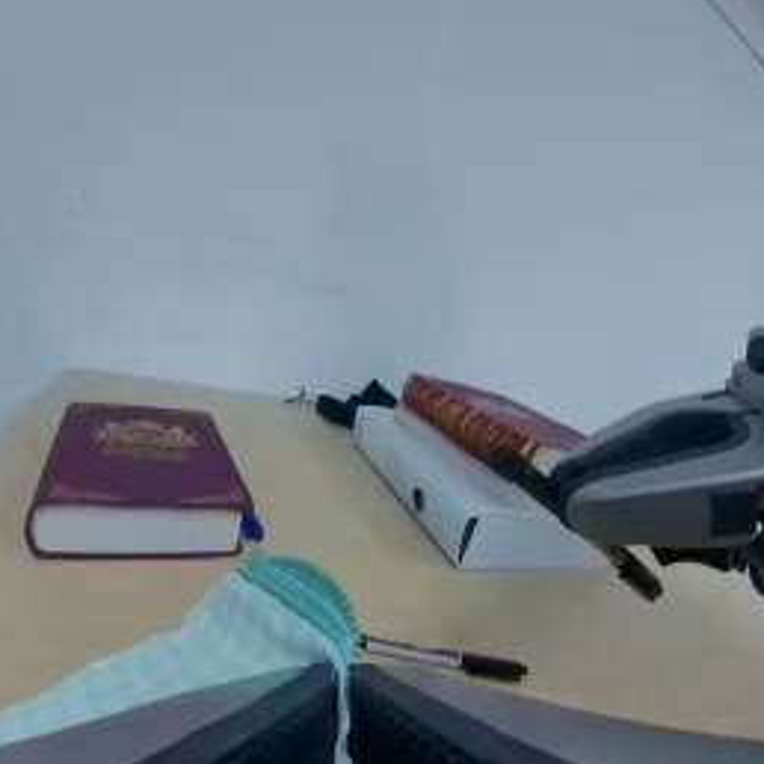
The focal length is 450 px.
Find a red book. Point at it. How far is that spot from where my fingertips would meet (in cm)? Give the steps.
Where the fingertips would meet: at (362, 653), depth: about 11.0 cm
Red book: at (134, 478), depth: about 32.6 cm
Ahead = object depth - fingertip depth = 32.6 - 11.0 = 21.6 cm
Right of the fingertips: about -15.8 cm
Down from the fingertips: about -3.0 cm
Straight-line distance = sqrt(ahead^2 + right^2 + down^2) = sqrt(21.6^2 + (-15.8)^2 + (-3.0)^2) = 26.9 cm
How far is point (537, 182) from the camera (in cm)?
79.1
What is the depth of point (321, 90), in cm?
63.6
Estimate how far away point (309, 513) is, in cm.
43.6
